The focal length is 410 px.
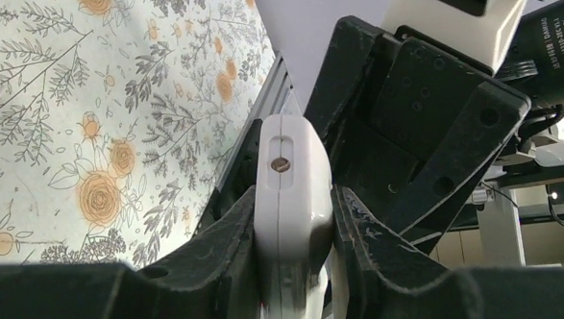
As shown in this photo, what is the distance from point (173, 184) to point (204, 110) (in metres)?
0.110

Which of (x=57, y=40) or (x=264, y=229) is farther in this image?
(x=57, y=40)

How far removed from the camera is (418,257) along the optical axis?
8.3cm

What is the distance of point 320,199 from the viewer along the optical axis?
0.354ft

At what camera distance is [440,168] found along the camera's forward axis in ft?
0.563

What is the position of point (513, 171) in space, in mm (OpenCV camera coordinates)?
(285, 15, 489)

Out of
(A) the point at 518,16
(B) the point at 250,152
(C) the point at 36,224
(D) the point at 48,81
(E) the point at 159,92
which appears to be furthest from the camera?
(B) the point at 250,152

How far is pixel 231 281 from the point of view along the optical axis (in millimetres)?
70

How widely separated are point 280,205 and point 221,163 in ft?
1.326

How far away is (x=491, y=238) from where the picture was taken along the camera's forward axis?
1055 millimetres

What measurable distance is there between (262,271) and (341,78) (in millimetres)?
109

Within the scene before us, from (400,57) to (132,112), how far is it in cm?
25.9

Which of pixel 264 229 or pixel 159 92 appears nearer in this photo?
pixel 264 229

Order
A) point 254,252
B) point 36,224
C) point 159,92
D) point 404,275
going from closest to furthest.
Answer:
point 404,275 → point 254,252 → point 36,224 → point 159,92

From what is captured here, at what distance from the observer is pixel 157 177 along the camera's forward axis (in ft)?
1.261

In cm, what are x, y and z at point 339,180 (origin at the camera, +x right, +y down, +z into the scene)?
(3.1, 1.1, 22.2)

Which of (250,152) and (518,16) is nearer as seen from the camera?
(518,16)

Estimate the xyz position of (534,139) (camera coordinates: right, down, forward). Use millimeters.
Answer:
(184, -14, 287)

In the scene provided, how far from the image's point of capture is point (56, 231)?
11.00 inches

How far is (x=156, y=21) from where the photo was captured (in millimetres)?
418

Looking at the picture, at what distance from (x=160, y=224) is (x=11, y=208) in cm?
14.0

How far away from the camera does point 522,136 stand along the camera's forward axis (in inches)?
11.00

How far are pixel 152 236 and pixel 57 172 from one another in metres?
0.107
